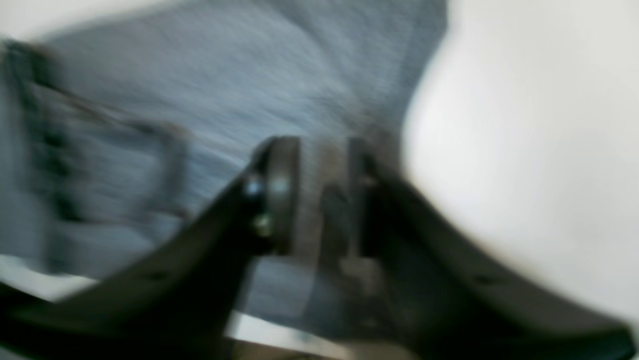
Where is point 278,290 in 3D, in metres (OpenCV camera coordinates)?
(-0.033, 0.086, 0.214)

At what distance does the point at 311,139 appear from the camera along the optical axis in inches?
7.92

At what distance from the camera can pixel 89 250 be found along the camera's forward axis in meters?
0.259

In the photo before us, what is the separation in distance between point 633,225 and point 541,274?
5.8 centimetres

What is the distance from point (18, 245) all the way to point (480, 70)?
1.482 ft

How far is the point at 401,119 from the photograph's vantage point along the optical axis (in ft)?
0.612

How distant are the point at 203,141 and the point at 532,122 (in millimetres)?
233

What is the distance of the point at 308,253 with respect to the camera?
8.14 inches

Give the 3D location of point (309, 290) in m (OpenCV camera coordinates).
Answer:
(-0.008, 0.084, 0.208)

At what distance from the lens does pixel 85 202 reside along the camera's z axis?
0.838ft

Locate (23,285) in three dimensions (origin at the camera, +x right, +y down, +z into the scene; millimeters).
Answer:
(-320, 113, 288)

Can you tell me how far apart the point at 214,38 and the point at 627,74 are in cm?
27.2

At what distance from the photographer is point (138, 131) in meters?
0.237

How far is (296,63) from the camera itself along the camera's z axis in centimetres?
20.0

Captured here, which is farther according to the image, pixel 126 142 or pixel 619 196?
pixel 126 142

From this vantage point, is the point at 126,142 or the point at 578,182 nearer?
the point at 578,182

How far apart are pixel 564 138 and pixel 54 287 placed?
45.6cm

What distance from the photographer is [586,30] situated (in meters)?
0.159

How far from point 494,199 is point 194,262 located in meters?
0.182

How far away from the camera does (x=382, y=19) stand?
0.184 meters

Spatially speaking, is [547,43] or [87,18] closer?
[547,43]
